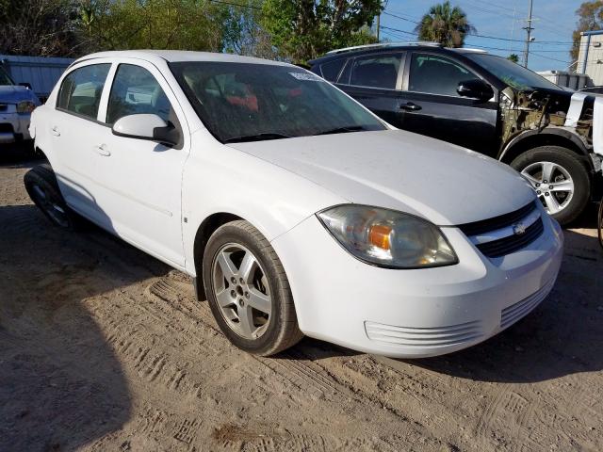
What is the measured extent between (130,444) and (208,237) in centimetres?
119

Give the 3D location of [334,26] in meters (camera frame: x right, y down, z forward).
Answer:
(1.28, -7.85, 20.41)

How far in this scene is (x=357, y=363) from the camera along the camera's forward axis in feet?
9.26

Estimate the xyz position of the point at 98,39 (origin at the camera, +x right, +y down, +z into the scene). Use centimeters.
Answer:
(-1051, -969, 2681)

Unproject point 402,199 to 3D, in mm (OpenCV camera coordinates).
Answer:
(476, -126, 2432)

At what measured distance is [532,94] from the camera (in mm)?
5148

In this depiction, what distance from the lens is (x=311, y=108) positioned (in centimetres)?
361

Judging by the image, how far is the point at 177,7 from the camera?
31750 millimetres

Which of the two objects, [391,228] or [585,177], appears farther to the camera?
[585,177]

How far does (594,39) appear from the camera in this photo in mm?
28125

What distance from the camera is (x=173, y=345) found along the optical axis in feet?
9.82

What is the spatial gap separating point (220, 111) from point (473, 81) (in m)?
3.15

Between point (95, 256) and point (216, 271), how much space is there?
73.3 inches

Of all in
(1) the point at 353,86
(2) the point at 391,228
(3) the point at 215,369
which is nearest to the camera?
(2) the point at 391,228

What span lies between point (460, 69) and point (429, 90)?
1.28 ft

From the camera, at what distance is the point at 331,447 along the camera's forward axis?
2211mm

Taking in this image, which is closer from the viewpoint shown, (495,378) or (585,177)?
(495,378)

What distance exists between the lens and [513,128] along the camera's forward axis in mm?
5254

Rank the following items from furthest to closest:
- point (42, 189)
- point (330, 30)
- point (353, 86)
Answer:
point (330, 30)
point (353, 86)
point (42, 189)

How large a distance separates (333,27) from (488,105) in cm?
1647

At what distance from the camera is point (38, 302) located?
350 centimetres

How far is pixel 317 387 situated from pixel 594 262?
296cm

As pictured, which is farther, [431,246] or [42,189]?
[42,189]
